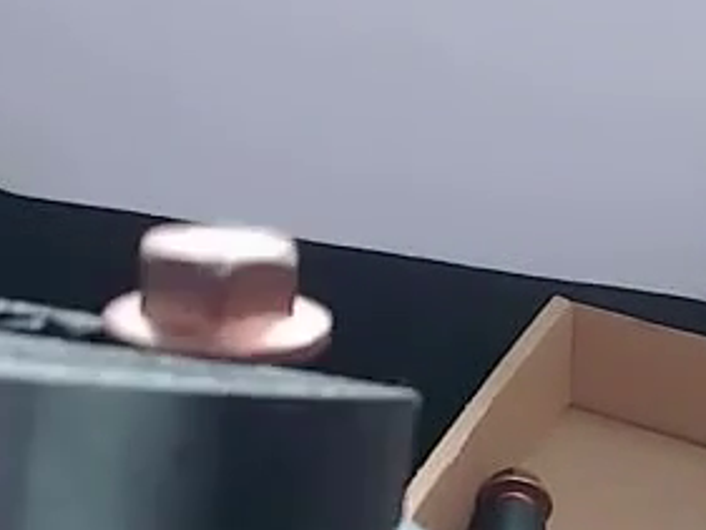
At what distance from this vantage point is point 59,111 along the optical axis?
20.99 inches

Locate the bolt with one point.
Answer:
(219,292)

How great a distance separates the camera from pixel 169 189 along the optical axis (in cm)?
53.7

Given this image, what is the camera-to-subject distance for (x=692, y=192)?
47.3cm

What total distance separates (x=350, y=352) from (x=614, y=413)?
0.102 metres

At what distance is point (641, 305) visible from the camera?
0.487 metres

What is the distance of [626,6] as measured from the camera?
1.478ft

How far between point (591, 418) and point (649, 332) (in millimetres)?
38

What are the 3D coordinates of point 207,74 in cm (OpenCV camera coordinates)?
(-6.5, -8.5, 50.6)

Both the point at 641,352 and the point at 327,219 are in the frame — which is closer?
the point at 641,352

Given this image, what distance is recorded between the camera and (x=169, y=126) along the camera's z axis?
52.2cm

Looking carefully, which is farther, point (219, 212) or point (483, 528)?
point (219, 212)

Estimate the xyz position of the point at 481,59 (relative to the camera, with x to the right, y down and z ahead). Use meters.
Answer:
(0.051, -0.083, 0.473)

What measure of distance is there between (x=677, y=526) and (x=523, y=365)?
66mm

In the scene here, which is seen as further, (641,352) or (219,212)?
(219,212)

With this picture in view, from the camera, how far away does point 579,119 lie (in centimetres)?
47.3

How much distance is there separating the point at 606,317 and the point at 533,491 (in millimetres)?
79

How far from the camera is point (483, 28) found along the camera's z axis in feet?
1.536
